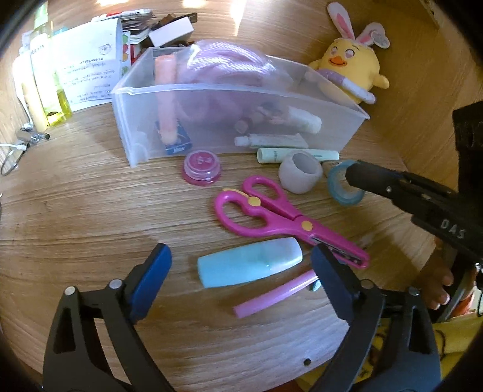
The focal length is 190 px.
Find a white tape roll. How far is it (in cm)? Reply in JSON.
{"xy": [300, 174], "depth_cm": 15.4}
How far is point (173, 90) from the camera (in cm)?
10.5
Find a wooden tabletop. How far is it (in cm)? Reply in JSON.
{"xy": [90, 211], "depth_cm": 11.7}
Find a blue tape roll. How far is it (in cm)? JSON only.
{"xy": [339, 188], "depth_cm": 14.9}
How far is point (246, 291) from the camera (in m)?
0.11
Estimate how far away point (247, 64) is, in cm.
10.5
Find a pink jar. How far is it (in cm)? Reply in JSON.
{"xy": [201, 166], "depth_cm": 14.9}
